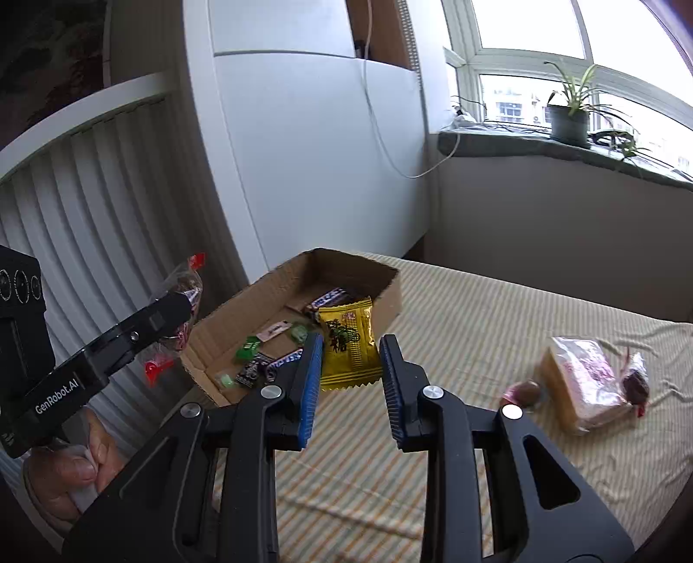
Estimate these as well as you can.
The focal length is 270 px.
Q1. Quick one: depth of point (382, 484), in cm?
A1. Its depth is about 17.0 centimeters.

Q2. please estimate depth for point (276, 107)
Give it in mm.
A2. It's about 317 millimeters away.

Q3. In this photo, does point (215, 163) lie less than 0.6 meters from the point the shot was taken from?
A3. Yes.

